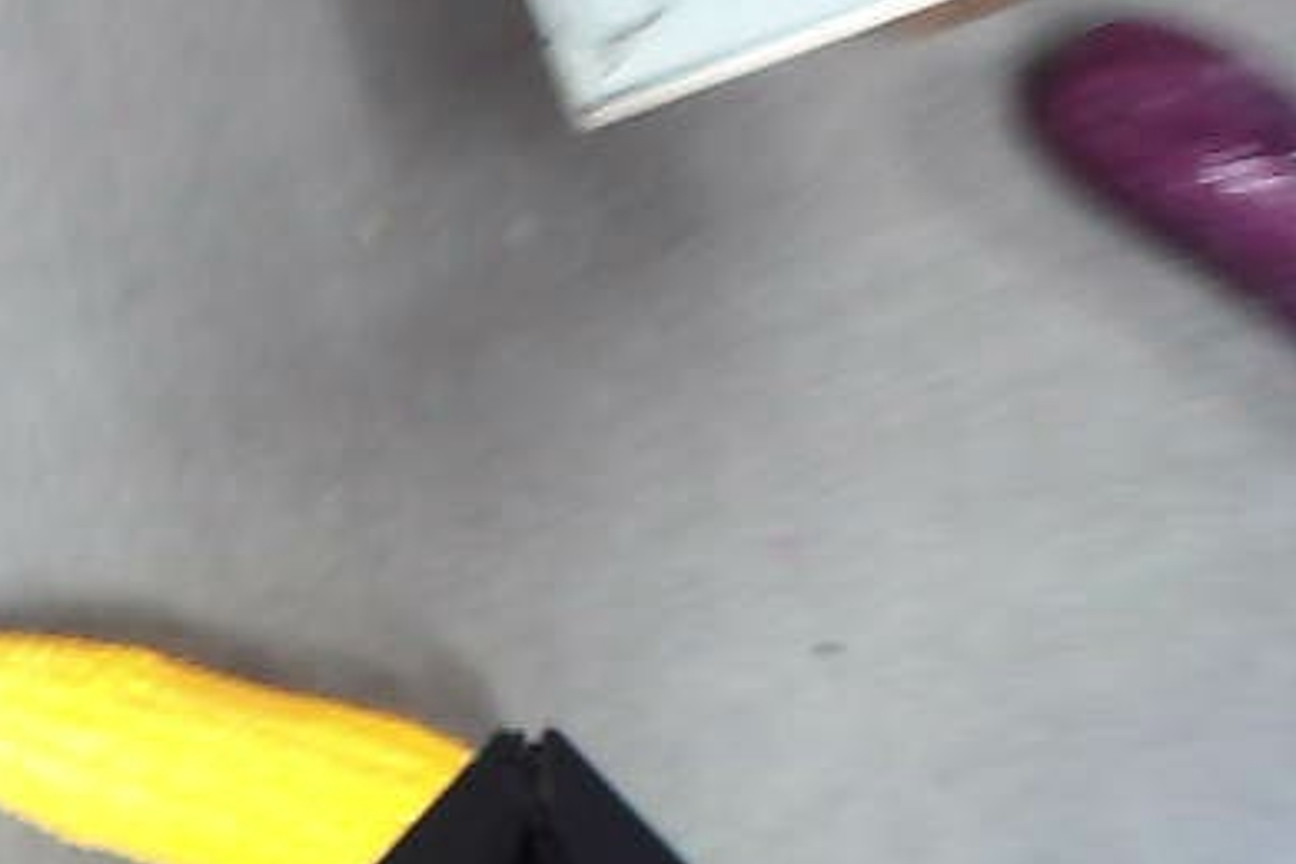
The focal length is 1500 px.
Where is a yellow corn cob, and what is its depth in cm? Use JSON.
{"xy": [260, 792], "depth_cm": 30.0}
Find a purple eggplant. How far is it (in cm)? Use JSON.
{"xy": [1161, 124], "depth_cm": 31.7}
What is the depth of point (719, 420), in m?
0.347
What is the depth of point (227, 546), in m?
0.354
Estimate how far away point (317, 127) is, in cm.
36.6
